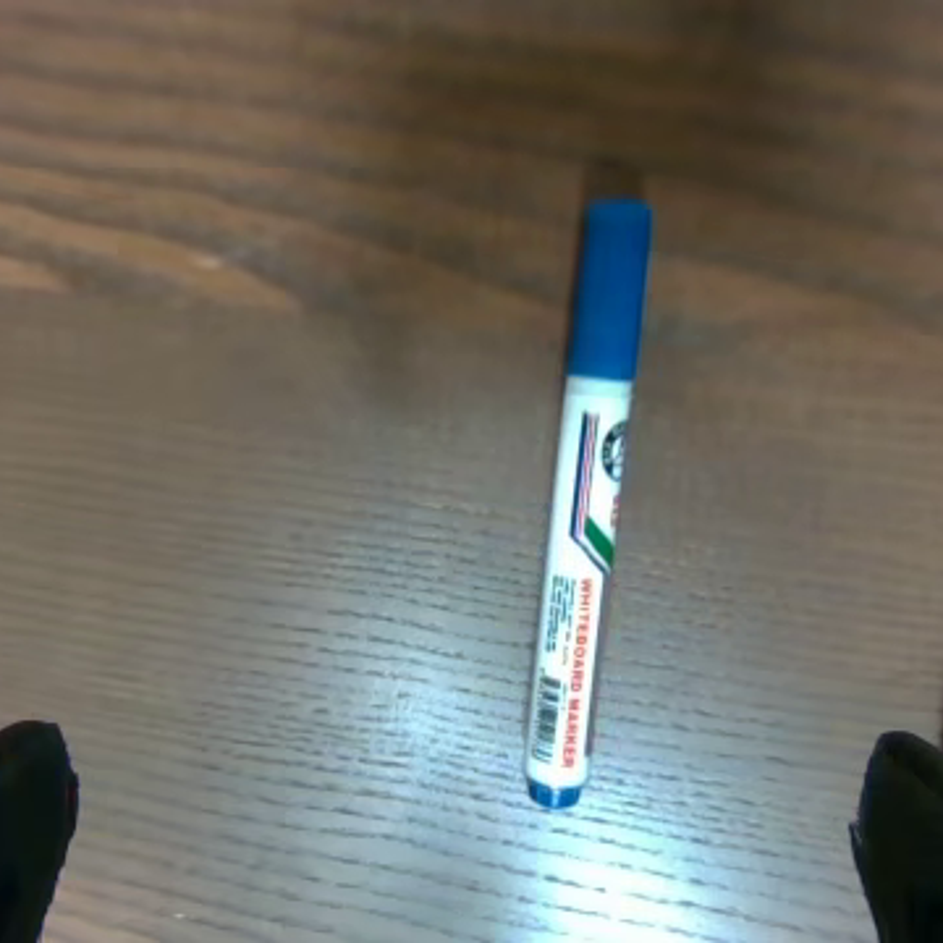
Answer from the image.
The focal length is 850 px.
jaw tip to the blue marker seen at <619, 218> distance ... 12.9 centimeters.
